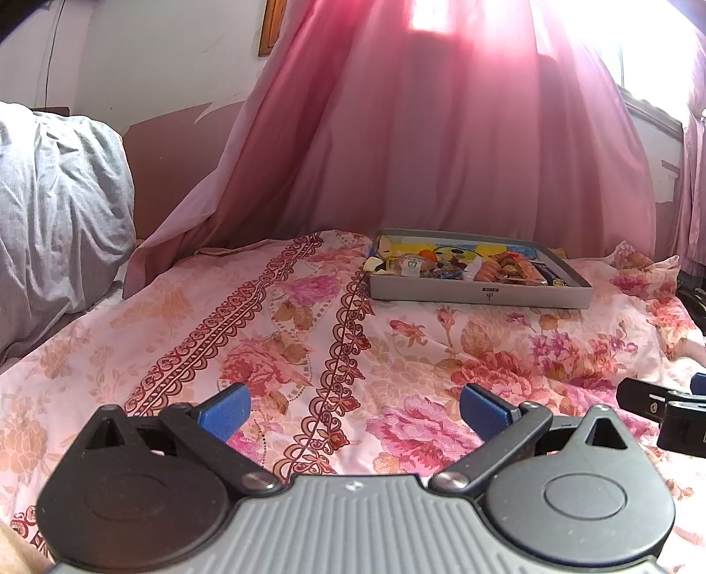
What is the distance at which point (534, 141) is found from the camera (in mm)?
614

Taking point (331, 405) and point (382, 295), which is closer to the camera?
point (331, 405)

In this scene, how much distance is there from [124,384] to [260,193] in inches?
20.95

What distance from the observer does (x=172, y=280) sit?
18.64 inches

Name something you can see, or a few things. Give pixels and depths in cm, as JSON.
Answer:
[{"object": "shallow grey tray", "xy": [481, 297], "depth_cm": 43.8}, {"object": "pink curtain", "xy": [441, 133], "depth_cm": 68.7}]

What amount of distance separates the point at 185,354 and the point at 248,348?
80 mm

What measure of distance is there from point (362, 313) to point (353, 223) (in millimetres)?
393

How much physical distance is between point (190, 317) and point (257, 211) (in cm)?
38.9

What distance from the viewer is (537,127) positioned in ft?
1.96

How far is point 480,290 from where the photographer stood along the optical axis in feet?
1.42

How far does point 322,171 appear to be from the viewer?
67.4cm

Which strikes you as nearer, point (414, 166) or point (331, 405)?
point (331, 405)

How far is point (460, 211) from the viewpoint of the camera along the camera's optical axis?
2.491 ft

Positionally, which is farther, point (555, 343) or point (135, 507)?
point (555, 343)

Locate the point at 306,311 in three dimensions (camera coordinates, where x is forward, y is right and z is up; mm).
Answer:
(441, -67, -7)

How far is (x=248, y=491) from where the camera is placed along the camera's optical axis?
0.06 metres

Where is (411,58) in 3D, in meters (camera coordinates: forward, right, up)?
(0.612, 0.136, 0.595)

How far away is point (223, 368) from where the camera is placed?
0.35 metres
